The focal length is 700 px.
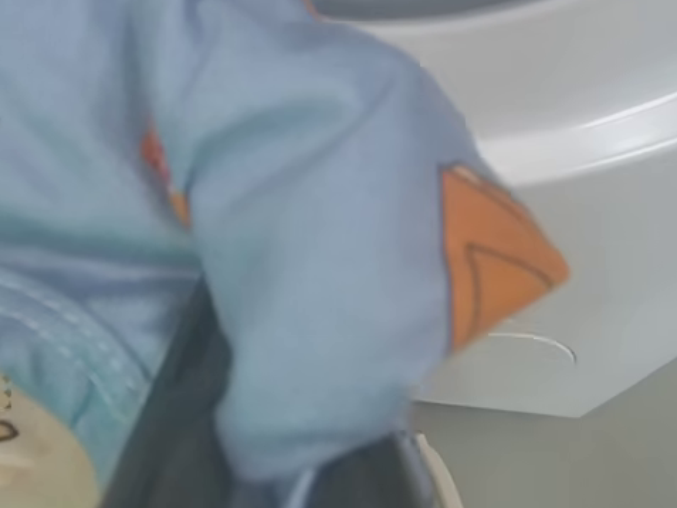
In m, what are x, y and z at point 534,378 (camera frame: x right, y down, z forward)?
(0.123, 0.077, 0.468)

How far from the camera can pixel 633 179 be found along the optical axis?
0.950 ft

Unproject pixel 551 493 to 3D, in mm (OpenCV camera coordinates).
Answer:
(140, 157, 501)

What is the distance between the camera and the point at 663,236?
0.329m

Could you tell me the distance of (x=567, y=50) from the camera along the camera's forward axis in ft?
0.826

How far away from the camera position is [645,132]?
0.270m

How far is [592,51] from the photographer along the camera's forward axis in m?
0.252

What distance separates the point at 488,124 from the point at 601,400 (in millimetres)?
304

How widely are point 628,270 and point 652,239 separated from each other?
0.094 feet

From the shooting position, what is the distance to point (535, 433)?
1.701ft

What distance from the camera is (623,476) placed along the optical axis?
0.525m

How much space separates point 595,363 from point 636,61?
246 millimetres

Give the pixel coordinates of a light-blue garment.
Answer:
(171, 197)

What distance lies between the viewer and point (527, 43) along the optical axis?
24.8 cm
